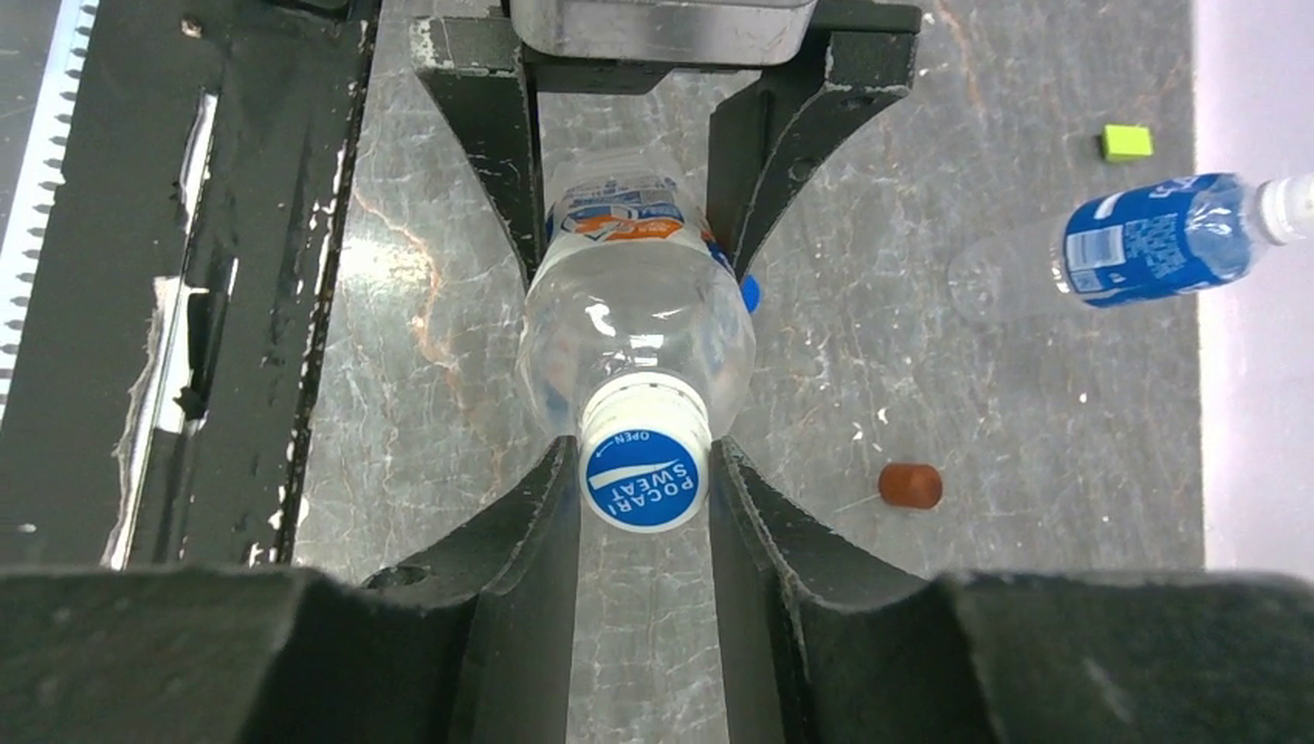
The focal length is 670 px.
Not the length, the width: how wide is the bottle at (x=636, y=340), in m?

0.066 m

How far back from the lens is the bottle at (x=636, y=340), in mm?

172 mm

